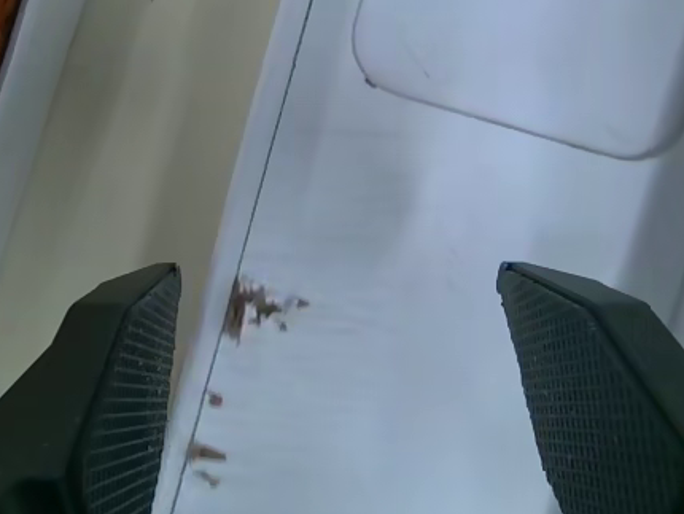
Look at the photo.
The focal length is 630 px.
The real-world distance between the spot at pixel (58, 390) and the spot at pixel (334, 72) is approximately 9.3 centimetres.
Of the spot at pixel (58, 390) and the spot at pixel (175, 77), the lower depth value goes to the spot at pixel (58, 390).
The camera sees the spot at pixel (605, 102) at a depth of 14.1 centimetres.
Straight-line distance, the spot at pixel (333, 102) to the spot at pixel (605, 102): 5.9 centimetres.
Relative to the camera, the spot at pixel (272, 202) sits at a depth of 13.5 centimetres.
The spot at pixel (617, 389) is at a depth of 7.2 centimetres.
